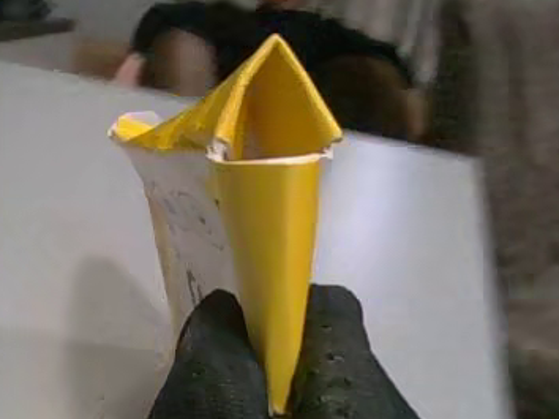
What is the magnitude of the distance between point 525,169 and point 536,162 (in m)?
0.021

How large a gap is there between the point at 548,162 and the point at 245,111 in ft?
3.263

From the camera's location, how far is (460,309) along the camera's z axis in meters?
0.398

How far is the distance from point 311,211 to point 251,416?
0.023 m

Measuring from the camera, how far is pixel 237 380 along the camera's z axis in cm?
6.9

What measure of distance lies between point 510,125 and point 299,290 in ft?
3.421

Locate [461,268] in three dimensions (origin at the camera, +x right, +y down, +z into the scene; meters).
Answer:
(0.126, 0.042, 0.462)

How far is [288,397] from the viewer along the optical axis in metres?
0.075

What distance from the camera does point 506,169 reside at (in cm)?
102.7

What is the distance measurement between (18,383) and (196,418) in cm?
22.6

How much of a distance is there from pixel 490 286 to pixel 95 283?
0.839 ft

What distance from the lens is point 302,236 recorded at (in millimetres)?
72

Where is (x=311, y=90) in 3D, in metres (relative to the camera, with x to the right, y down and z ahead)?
(0.004, -0.015, 0.086)

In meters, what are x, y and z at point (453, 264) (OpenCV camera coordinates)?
(0.121, 0.040, 0.463)

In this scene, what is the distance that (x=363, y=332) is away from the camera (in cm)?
8.1

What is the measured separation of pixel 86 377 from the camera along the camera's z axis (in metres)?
0.270

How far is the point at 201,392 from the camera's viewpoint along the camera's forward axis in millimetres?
67

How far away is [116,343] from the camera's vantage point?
0.299m

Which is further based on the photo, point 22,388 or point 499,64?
point 499,64
